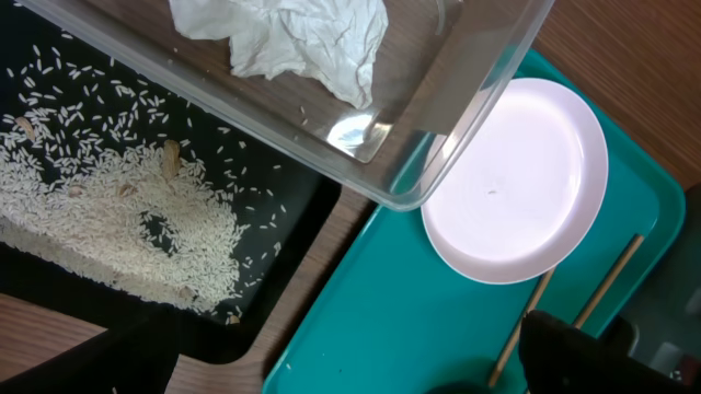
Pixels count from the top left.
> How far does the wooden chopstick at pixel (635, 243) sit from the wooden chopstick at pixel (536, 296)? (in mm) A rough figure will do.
129 mm
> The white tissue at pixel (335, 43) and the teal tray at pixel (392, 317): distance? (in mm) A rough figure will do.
251 mm
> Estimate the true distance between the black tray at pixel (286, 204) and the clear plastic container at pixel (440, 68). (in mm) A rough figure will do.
174 mm
